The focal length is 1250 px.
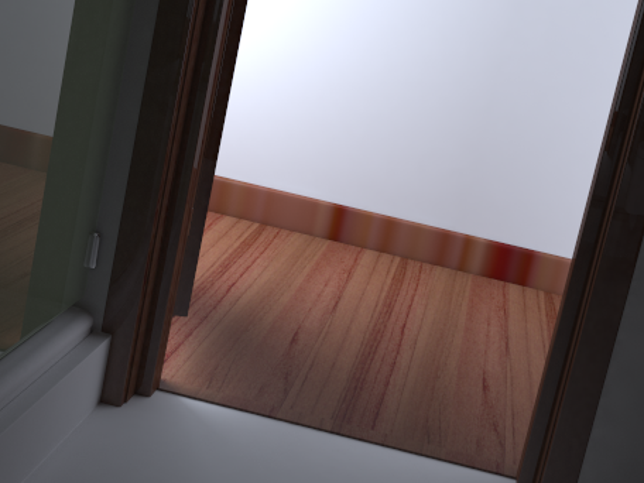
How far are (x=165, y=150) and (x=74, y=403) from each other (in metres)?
0.45

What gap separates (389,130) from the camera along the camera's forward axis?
3664 mm

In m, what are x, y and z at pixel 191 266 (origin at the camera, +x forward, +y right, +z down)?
(2.35, -0.24, 0.05)

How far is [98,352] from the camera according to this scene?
216 cm

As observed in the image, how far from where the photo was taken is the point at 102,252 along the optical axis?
2190 millimetres

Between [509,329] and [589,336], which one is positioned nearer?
[589,336]

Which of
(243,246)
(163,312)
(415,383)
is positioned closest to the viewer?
(163,312)

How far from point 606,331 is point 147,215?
2.64 ft

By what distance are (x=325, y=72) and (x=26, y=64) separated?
2043 millimetres

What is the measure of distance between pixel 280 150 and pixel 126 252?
5.21ft

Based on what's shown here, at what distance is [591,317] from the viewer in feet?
6.83

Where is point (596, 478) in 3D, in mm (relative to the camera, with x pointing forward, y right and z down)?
(2141, 471, 405)

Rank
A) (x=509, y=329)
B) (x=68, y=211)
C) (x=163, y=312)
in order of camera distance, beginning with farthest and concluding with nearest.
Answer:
(x=509, y=329), (x=163, y=312), (x=68, y=211)

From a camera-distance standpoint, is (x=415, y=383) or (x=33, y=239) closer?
(x=33, y=239)

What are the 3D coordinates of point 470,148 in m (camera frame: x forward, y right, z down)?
(3.64, 0.44, -0.27)

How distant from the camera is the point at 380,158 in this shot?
3.69 metres

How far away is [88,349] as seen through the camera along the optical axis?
2.13 meters

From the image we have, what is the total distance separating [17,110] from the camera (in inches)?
66.2

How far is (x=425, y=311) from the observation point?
321cm

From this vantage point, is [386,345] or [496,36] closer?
[386,345]

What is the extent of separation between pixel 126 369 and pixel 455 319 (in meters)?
1.18

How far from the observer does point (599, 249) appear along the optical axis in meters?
2.08

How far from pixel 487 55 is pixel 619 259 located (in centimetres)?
162
